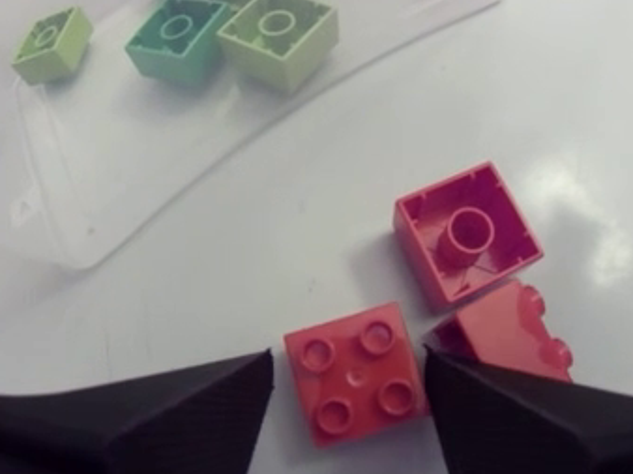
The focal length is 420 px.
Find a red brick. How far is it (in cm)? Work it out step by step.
Location: (351, 379)
Edges: (298, 394), (415, 358)
Apparent span = sqrt((415 - 298)**2 + (394 - 358)**2) = 122 px
Physical span ~ 3.1 cm
Distance from the camera = focal length * physical span / apparent span = 420 * 3.1 / 122 = 10.7 cm
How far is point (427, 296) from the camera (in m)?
0.124
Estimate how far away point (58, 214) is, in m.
0.144
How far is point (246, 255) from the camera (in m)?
0.135
